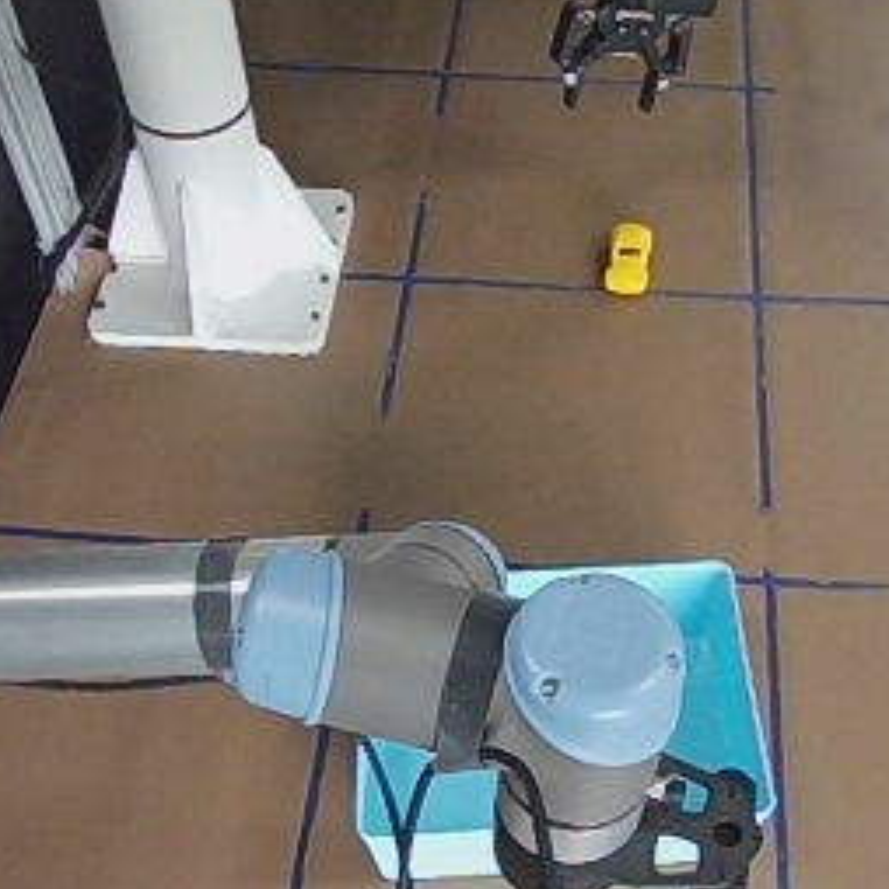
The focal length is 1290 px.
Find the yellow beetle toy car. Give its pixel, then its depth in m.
(631, 243), 1.464 m
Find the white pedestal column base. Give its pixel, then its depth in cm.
(211, 236), 137.1 cm
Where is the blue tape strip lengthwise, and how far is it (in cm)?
(750, 82), 170.8 cm
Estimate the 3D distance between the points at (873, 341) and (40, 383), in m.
0.907
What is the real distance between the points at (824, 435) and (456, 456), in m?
0.382
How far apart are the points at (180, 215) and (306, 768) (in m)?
0.622
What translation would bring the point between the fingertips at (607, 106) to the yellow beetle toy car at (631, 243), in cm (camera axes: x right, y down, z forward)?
3.2, 12.8, 7.0
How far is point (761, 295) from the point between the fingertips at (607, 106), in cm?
26.8
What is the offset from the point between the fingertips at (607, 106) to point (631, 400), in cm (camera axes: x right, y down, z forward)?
2.5, 32.0, -2.0
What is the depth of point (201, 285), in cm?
140.0
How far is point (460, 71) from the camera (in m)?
1.709
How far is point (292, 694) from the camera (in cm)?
56.0
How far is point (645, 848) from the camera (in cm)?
64.4
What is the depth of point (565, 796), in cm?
57.3
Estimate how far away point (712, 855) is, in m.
0.646
